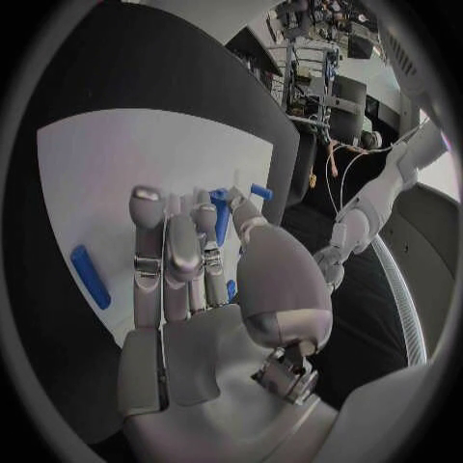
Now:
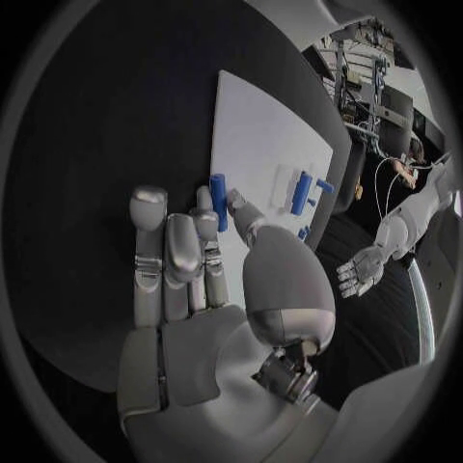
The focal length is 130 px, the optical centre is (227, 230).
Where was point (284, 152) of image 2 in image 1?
[180, 172]
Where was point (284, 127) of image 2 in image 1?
[172, 138]
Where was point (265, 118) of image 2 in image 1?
[131, 138]
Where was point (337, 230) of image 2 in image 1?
[294, 220]
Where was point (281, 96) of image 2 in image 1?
[163, 96]
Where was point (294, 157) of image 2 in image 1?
[204, 172]
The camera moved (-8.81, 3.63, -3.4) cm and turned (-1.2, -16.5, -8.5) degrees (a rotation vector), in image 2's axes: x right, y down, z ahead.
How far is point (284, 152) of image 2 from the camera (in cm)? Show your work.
Same point in image 1: (180, 172)
Lens distortion: too large to triangulate
Depth by eye ~ 16.9 cm
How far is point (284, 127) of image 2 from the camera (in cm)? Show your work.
Same point in image 1: (172, 138)
Lens distortion: too large to triangulate
Depth by eye ~ 14.9 cm
